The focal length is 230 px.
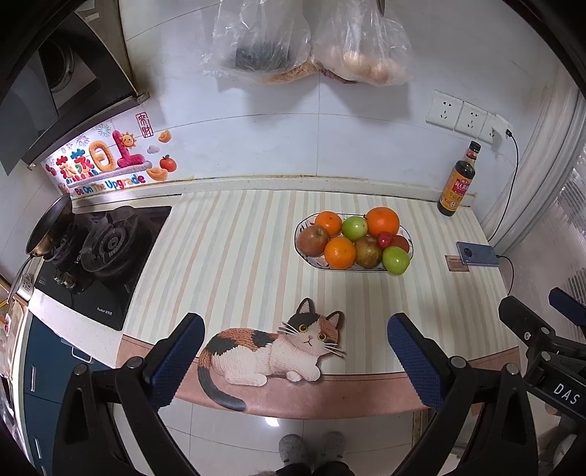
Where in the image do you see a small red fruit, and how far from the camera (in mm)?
(385, 239), 435 mm

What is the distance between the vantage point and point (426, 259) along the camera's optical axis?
49.0 centimetres

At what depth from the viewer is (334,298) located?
44.5 centimetres

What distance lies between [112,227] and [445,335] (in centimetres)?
96.4

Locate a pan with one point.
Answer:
[49,227]

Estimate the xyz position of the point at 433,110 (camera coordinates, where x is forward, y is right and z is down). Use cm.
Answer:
(38.3, 32.9, -33.0)

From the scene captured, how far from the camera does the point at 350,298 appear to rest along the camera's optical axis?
44.3 cm

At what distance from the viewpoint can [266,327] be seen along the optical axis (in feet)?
1.357

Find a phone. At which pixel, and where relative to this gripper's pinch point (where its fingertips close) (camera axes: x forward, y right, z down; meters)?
(478, 253), offset (0.352, 0.523, -0.020)

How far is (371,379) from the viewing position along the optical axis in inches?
13.53

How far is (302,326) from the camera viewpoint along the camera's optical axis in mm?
413

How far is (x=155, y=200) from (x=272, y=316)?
22.26 inches

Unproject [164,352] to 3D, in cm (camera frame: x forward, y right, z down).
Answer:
(7.5, -5.4, 4.3)

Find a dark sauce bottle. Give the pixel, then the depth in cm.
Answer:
(458, 181), 47.7 cm

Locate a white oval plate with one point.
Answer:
(302,224)

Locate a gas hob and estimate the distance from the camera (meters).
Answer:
[103, 256], 0.485 meters

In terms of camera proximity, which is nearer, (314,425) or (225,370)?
(225,370)

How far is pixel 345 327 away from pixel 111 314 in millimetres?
565

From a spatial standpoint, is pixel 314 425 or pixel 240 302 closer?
pixel 240 302

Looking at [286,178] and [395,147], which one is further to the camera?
[286,178]

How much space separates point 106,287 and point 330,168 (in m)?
0.712

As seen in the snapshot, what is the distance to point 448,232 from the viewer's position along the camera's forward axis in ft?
1.763

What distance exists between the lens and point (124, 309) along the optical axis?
1.384 feet
